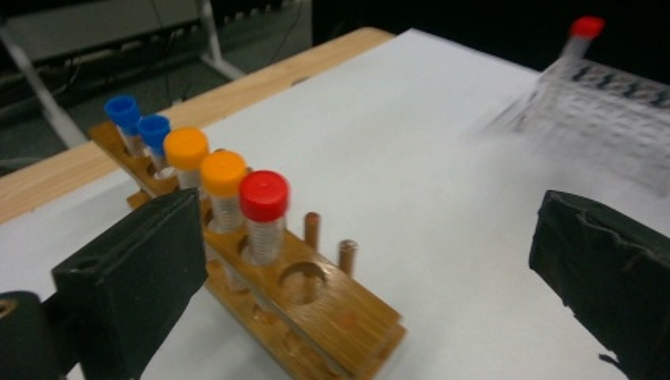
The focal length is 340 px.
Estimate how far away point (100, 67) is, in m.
1.73
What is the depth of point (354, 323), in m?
0.15
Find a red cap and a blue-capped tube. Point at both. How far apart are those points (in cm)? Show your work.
Red cap: pixel (264, 186), depth ≈ 14.2 cm
Blue-capped tube: pixel (122, 108), depth ≈ 20.2 cm
Gap across the image ≈ 10.8 cm
Depth gap = 20.2 - 14.2 = 6.0 cm
Total distance = sqrt(gap across the image^2 + depth gap^2) = sqrt(10.8^2 + 6.0^2) = 12.4 cm
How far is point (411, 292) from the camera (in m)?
0.25
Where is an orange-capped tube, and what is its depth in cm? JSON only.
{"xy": [187, 144], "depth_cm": 16.8}
